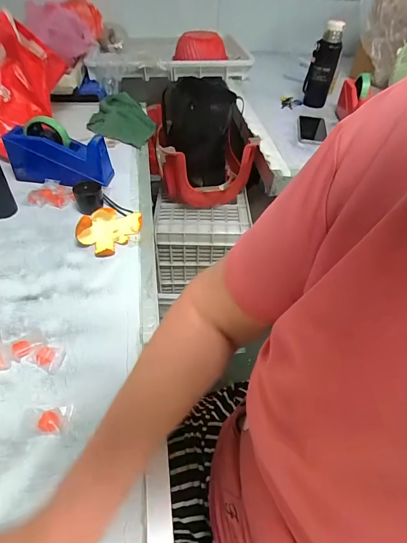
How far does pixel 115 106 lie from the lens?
3.203 ft

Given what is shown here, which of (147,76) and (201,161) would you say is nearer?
(201,161)

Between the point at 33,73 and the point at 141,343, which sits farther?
the point at 33,73

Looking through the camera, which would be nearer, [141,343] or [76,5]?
[141,343]

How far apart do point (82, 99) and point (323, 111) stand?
81.4 centimetres

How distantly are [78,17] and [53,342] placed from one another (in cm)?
124.0

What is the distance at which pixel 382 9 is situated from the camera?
3.681ft

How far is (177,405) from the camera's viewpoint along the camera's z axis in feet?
1.08

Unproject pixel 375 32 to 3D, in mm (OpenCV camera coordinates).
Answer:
(603, -835, 1145)

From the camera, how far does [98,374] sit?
0.42 metres

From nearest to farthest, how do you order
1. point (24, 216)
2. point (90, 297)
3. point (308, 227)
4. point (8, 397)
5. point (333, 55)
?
point (308, 227) < point (8, 397) < point (90, 297) < point (24, 216) < point (333, 55)

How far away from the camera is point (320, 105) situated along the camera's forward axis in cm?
108.6

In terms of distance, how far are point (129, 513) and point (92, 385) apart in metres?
0.14

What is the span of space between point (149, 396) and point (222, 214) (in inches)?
26.45

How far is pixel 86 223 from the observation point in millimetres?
562

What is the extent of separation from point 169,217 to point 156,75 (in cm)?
65.8

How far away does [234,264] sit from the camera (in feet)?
0.99

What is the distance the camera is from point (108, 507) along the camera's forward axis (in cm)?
27.7

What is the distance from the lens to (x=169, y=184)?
2.880ft

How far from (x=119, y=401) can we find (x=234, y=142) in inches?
34.44

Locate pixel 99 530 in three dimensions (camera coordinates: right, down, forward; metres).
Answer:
(-0.084, 0.209, 0.264)

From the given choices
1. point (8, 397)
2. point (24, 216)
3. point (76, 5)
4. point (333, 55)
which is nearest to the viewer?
point (8, 397)

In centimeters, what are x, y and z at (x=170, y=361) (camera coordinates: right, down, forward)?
(-3.3, 9.1, 33.0)
